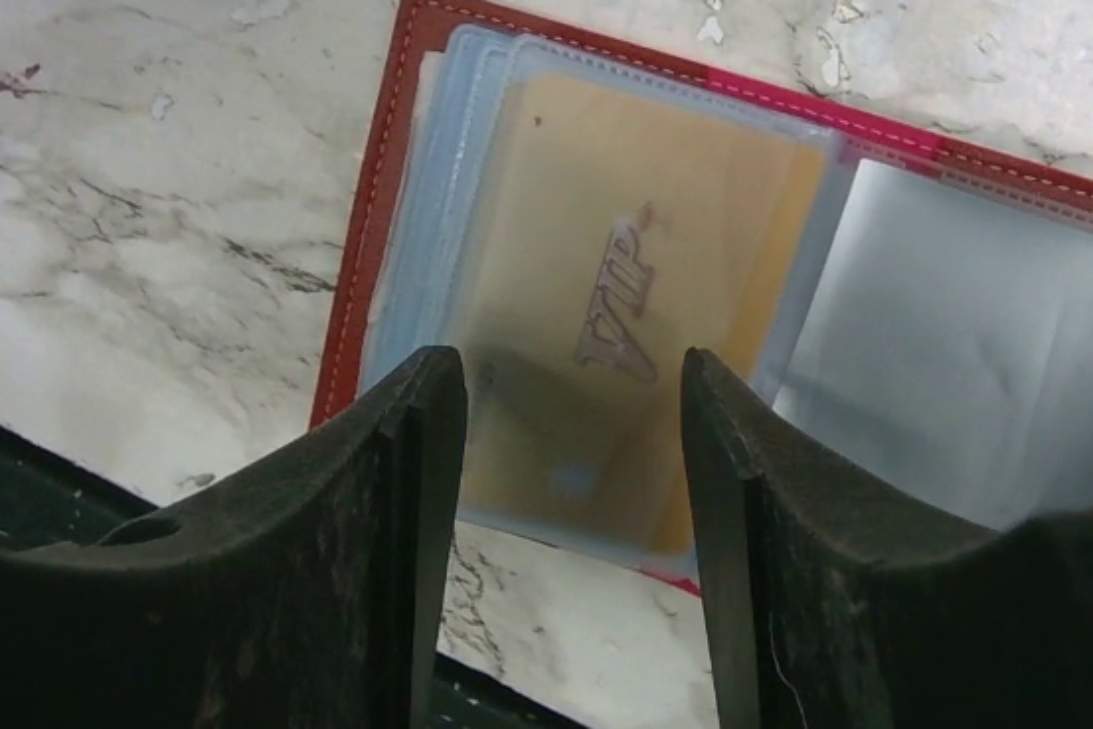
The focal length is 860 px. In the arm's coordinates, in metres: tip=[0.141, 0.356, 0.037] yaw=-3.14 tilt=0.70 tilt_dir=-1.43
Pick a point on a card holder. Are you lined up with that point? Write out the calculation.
Card holder: pixel (627, 206)
Where the gripper would land if it went straight down: (580, 347)
Error right in the picture ~ 0.009 m
Error up in the picture ~ 0.027 m
Picture right, in the arm's axes = (cos(yaw), sin(yaw)) = (cos(-3.14), sin(-3.14)) = (-1.000, -0.002)
Picture up, in the arm's axes = (-sin(yaw), cos(yaw)) = (0.002, -1.000)
Move = error right * picture right + error up * picture up = 0.009 * (-1.000, -0.002) + 0.027 * (0.002, -1.000) = (-0.009, -0.027) m
New position = tip + move = (0.141, 0.356) + (-0.009, -0.027) = (0.132, 0.329) m
Length of the move = sqrt((-0.009)**2 + (-0.027)**2) = 0.028 m
Lined up (within 0.02 m)? 0.028 >= 0.02, so no
